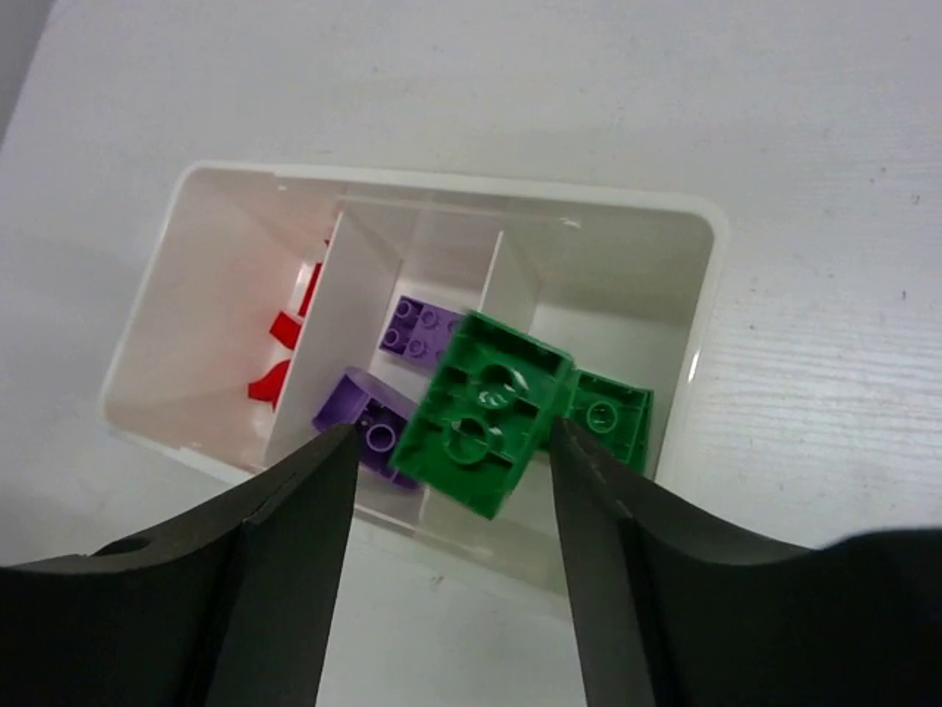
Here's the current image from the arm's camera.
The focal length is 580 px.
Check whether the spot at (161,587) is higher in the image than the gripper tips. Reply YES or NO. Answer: NO.
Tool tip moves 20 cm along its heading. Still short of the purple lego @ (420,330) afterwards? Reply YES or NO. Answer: NO.
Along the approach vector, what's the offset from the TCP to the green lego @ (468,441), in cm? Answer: 2
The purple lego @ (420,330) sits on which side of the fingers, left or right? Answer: left
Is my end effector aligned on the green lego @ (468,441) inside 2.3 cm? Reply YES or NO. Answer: NO.
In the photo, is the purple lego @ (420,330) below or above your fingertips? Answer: Above.
